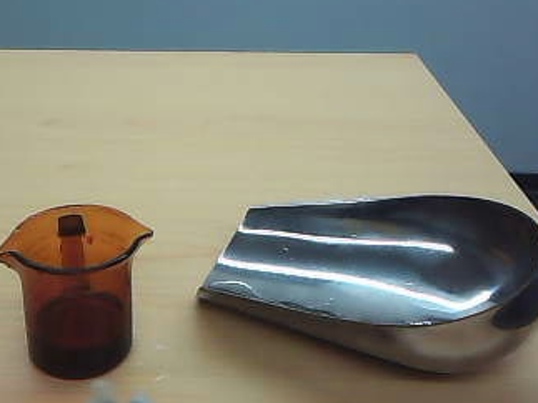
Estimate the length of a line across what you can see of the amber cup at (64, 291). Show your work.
True size ~ 7.9 cm
Edges: (49, 375), (80, 205)
Size in the image = sqrt((80 - 49)**2 + (375 - 205)**2) = 173 px
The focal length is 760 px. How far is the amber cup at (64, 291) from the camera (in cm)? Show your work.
Distance = focal length * true size / size in the image = 760 * 7.9 / 173 = 34.7 cm
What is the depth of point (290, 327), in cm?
37.8
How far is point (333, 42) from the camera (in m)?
1.87
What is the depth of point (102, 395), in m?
0.34
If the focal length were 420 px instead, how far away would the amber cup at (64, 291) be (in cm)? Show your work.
Distance = focal length * true size / size in the image = 420 * 7.9 / 173 = 19.2 cm
